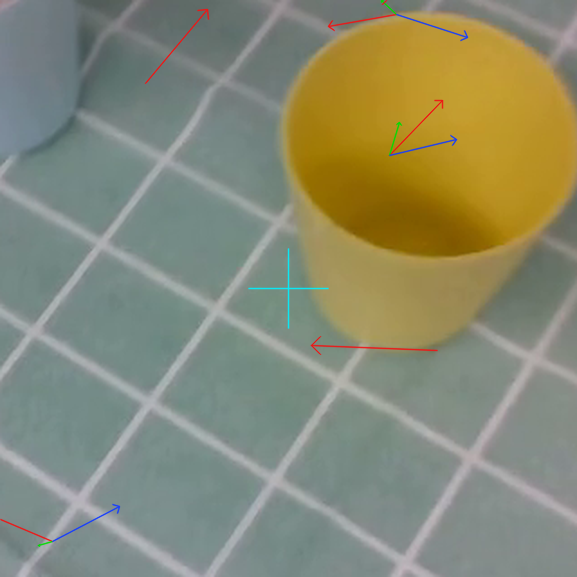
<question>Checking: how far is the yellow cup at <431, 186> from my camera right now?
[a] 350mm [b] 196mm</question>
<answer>[a]</answer>
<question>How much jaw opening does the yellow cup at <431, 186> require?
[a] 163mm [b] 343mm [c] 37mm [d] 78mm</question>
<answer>[d]</answer>
